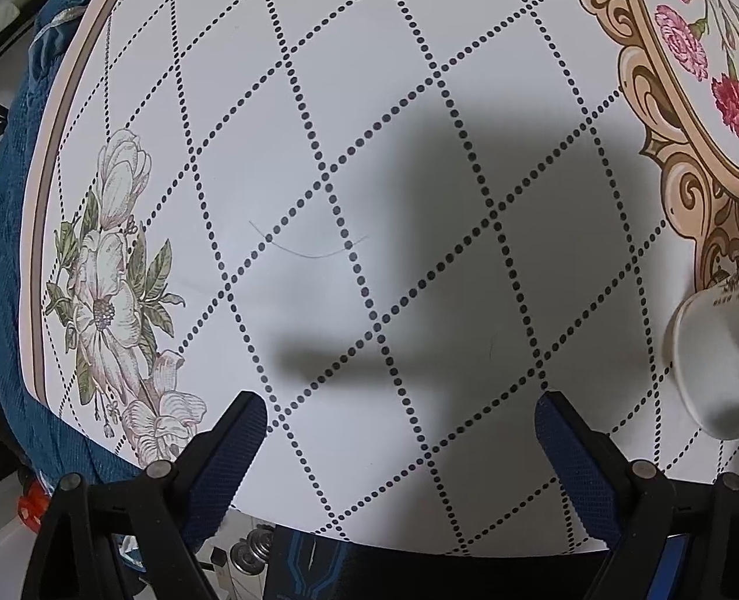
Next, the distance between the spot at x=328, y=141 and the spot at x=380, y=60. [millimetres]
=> 67
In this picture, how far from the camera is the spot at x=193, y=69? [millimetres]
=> 218
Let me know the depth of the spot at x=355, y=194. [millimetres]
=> 217
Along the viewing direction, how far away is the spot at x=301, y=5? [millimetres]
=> 199
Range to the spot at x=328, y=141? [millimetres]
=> 213
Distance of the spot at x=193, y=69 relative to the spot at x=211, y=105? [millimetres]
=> 47
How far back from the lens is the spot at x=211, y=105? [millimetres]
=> 219
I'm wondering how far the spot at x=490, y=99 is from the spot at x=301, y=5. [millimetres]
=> 162
